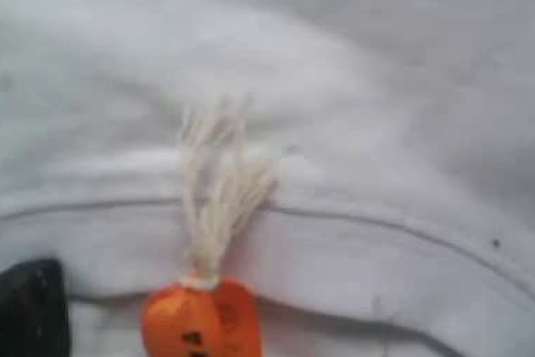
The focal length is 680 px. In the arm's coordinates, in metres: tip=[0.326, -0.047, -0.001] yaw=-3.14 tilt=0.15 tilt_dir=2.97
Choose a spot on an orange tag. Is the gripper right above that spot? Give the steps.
Orange tag: pixel (202, 333)
Spot straight below the gripper: (334, 271)
Gap right in the picture ~ -0.023 m
Gap up in the picture ~ 0.004 m
Picture right, in the arm's axes = (cos(yaw), sin(yaw)) = (cos(-3.14), sin(-3.14)) = (-1.000, -0.002)
Picture up, in the arm's axes = (-sin(yaw), cos(yaw)) = (0.002, -1.000)
Move = gap right * picture right + gap up * picture up = -0.023 * (-1.000, -0.002) + 0.004 * (0.002, -1.000) = (0.023, -0.004) m
New position = tip + move = (0.326, -0.047) + (0.023, -0.004) = (0.349, -0.051) m
Distance to move = sqrt(0.023**2 + (-0.004)**2) = 0.023 m
Lined up (within 0.02 m)? 0.023 >= 0.02, so no
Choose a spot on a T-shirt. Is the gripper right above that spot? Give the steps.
T-shirt: pixel (496, 36)
Spot straight below the gripper: (334, 271)
Gap right in the picture ~ 0.029 m
Gap up in the picture ~ 0.045 m
Picture right, in the arm's axes = (cos(yaw), sin(yaw)) = (cos(-3.14), sin(-3.14)) = (-1.000, -0.002)
Picture up, in the arm's axes = (-sin(yaw), cos(yaw)) = (0.002, -1.000)
Move = gap right * picture right + gap up * picture up = 0.029 * (-1.000, -0.002) + 0.045 * (0.002, -1.000) = (-0.029, -0.045) m
New position = tip + move = (0.326, -0.047) + (-0.029, -0.045) = (0.297, -0.092) m
Distance to move = sqrt((-0.029)**2 + (-0.045)**2) = 0.054 m
Lined up (within 0.02 m)? 0.054 >= 0.02, so no
